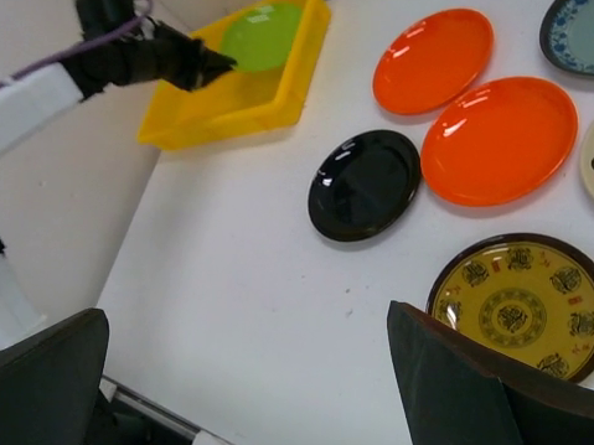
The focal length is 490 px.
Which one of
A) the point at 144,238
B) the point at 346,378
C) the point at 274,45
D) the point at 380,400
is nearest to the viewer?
the point at 380,400

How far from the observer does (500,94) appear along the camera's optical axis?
54.3 centimetres

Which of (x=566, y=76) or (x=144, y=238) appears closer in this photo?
(x=566, y=76)

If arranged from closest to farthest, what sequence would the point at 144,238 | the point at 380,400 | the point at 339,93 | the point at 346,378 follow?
1. the point at 380,400
2. the point at 346,378
3. the point at 339,93
4. the point at 144,238

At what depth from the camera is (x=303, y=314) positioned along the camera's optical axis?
0.579 m

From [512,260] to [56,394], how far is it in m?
0.435

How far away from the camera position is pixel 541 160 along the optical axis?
0.487 meters

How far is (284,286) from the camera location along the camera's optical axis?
0.616 meters

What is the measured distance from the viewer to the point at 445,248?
1.672 feet

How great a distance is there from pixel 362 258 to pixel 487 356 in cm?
46.8

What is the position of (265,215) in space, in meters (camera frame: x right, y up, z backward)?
(-0.045, 0.010, -0.697)

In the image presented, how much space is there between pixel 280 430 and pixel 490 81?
1.486 ft

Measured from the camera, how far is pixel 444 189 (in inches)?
20.86

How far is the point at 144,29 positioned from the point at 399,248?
469 millimetres

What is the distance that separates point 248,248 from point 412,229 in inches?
9.58

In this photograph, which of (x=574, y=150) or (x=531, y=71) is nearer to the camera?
(x=574, y=150)

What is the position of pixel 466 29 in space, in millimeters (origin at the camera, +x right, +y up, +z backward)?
(202, 230, -612)

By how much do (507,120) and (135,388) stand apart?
1.987ft

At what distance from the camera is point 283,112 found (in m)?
0.718

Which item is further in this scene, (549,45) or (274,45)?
(274,45)

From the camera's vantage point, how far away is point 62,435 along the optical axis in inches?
4.30

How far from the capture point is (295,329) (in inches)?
22.74

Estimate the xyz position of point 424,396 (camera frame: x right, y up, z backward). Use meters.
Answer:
(0.031, -0.042, -0.117)
